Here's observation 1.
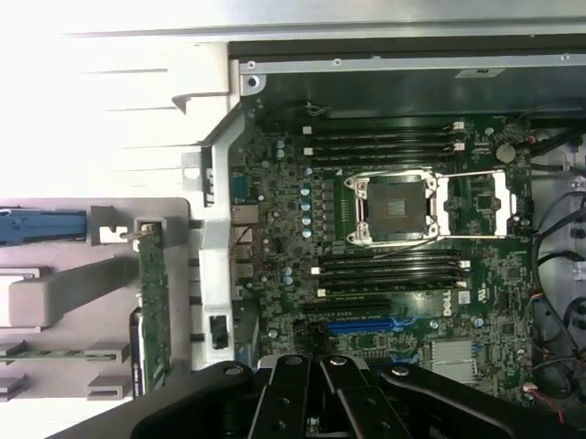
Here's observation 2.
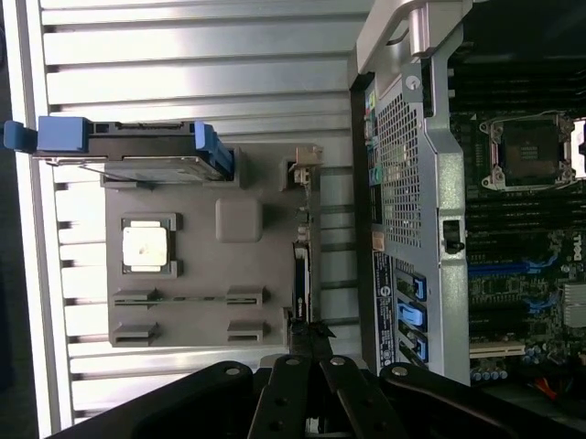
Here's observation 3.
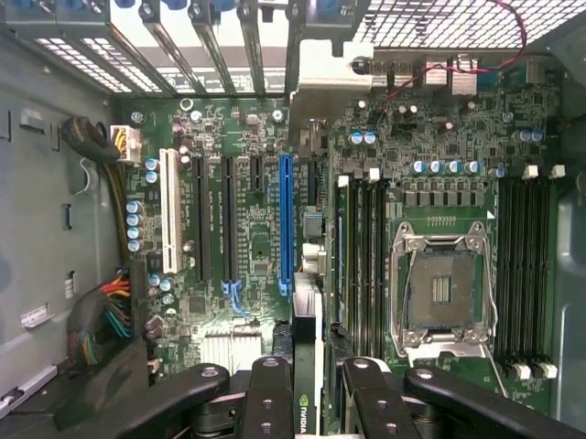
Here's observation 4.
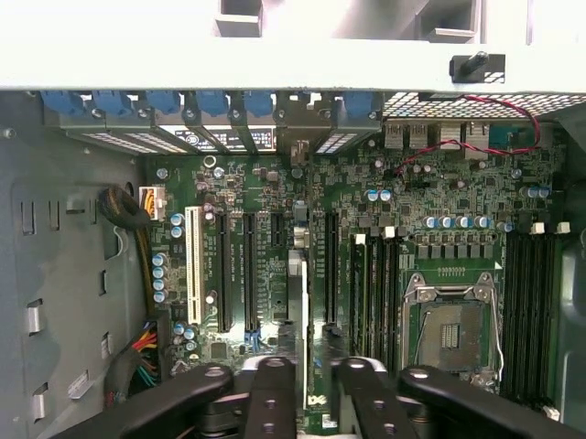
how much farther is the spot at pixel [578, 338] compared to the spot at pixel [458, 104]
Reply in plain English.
7.3 cm farther.

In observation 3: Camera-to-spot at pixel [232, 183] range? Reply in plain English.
Around 26.0 cm.

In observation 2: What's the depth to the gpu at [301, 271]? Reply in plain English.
Close to 29.6 cm.

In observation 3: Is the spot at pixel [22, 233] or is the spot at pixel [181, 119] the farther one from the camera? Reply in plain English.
The spot at pixel [181, 119].

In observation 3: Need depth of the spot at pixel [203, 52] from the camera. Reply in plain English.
Its depth is about 18.2 cm.

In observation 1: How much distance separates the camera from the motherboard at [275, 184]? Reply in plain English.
Roughly 35.6 cm.

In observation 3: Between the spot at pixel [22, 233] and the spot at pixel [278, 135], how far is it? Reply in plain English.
It's about 16.4 cm.

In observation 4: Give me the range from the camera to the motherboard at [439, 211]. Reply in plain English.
It's 27.7 cm away.

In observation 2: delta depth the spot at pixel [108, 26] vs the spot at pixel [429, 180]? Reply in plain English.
Close to 14.8 cm.

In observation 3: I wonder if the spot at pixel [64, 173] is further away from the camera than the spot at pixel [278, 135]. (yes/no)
no

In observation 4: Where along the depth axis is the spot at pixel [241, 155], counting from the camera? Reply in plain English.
That's 26.9 cm.

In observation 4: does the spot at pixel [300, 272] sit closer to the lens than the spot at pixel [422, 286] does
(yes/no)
yes

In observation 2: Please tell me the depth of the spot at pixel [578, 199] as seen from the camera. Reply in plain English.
The camera is 36.4 cm from the spot at pixel [578, 199].

